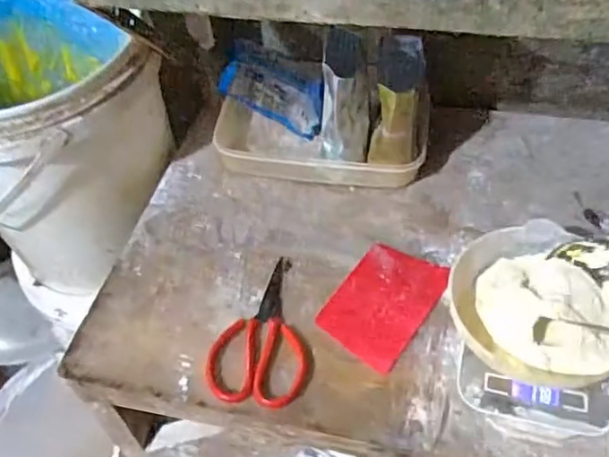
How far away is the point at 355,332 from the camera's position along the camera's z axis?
25.41 inches

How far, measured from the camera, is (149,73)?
2.509 ft

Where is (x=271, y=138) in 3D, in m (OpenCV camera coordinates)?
(-0.046, -0.125, 0.854)

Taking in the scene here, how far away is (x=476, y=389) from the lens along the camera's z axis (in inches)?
22.45

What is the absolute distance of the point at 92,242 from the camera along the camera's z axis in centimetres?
83.7

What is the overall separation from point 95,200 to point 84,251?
0.374 feet

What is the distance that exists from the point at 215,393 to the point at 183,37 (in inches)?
18.12

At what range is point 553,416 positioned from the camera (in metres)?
0.547

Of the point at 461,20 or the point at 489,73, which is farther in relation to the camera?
the point at 489,73

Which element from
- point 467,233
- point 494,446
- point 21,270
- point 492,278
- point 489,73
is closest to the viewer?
point 494,446

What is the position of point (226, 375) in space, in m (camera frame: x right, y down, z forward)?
(-0.078, 0.147, 0.614)

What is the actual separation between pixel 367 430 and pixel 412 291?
16.8 centimetres

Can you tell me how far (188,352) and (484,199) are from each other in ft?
1.314

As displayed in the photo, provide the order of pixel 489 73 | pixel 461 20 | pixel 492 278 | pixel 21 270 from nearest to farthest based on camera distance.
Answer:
pixel 461 20 < pixel 492 278 < pixel 489 73 < pixel 21 270

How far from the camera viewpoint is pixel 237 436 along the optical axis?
2.185ft

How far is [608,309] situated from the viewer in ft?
1.781

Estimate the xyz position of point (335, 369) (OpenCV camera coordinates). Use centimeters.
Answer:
(3.1, 14.3, 61.9)

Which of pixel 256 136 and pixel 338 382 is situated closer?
pixel 338 382

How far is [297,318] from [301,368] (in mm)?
60

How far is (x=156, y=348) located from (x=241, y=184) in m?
0.250

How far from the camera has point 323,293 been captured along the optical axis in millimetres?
681

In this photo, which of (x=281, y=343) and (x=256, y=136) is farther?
(x=256, y=136)

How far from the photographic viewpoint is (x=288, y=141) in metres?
0.851
